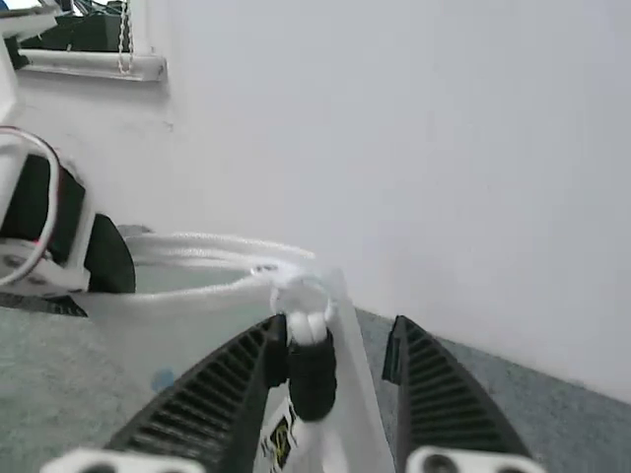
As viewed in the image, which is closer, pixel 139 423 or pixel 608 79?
pixel 139 423

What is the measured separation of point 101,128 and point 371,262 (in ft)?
1.605

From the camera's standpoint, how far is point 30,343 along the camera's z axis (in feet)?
1.425

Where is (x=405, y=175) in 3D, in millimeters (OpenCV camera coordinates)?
(83, -63, 455)

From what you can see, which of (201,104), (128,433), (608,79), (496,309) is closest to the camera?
(128,433)

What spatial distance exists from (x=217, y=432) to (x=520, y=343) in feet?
1.391

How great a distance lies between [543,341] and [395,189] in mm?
206

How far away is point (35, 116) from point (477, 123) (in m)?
0.755

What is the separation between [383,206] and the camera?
1.564ft

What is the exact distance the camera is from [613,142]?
34.8 centimetres

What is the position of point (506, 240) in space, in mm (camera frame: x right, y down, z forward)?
(169, 4, 415)

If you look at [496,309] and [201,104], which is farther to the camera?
[201,104]

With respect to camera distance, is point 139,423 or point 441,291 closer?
point 139,423

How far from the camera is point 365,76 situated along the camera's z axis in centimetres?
44.8

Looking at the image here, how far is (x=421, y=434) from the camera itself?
0.271 ft

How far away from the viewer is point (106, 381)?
1.296ft

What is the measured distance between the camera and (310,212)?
0.531m

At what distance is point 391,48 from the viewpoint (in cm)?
42.6

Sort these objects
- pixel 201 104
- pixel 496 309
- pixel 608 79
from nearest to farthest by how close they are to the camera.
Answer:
1. pixel 608 79
2. pixel 496 309
3. pixel 201 104

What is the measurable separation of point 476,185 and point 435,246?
7.5 cm

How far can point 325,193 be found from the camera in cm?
51.3

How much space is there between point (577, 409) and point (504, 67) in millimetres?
307

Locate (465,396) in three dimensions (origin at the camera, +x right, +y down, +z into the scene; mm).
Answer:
(29, 33, 92)
